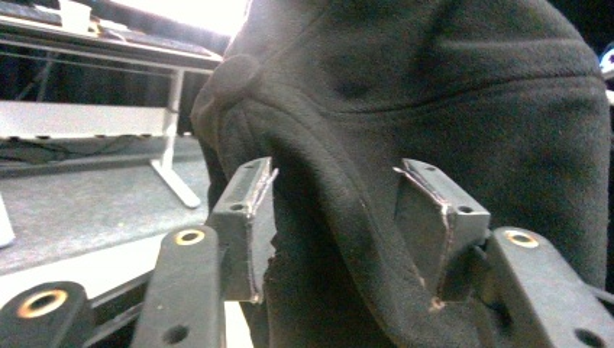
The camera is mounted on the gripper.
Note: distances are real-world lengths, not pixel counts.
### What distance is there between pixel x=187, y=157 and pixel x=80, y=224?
2.8 ft

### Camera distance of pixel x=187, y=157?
7.0 ft

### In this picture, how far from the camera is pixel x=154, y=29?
4.9 ft

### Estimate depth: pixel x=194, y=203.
5.6 ft

